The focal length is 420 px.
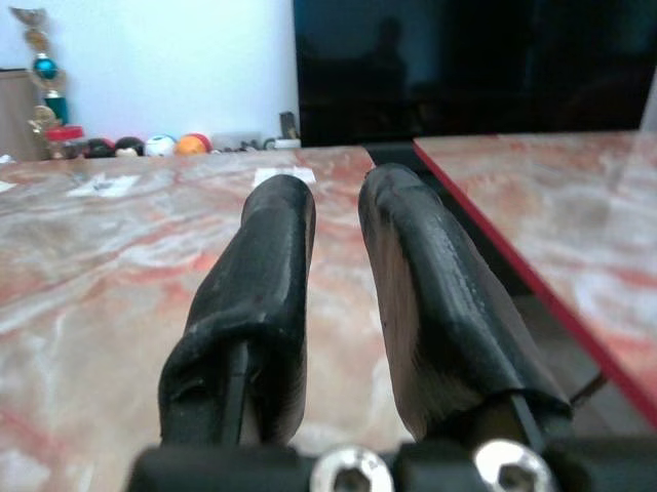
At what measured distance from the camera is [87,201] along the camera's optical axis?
651 millimetres

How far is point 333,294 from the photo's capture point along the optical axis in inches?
14.56

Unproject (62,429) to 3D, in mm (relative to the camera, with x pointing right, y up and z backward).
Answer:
(-157, -112, -242)

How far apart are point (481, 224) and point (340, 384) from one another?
323 millimetres

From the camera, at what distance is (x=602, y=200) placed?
21.52 inches

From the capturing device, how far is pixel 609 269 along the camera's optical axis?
1.248 ft

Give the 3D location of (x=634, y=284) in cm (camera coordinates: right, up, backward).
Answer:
(26.6, -3.8, -35.5)

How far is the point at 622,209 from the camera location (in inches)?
20.22

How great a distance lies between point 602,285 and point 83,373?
1.370 feet

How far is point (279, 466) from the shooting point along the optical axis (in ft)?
0.165

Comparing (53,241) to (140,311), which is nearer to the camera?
(140,311)

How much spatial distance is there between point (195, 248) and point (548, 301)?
14.29 inches

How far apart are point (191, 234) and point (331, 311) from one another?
0.245 metres

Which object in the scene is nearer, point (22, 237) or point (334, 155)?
point (22, 237)

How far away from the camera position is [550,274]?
37.4 centimetres

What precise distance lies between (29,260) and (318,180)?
43.1 cm

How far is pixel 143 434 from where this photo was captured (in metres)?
0.237

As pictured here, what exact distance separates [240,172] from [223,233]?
314mm

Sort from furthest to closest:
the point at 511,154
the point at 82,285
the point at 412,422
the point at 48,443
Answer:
the point at 511,154 → the point at 82,285 → the point at 48,443 → the point at 412,422

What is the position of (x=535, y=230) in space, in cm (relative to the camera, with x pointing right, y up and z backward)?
(23.4, 1.2, -46.4)

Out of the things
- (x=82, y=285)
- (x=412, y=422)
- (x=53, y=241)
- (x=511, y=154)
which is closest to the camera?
(x=412, y=422)

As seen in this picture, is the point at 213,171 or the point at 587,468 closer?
the point at 587,468

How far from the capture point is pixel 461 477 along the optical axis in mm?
52
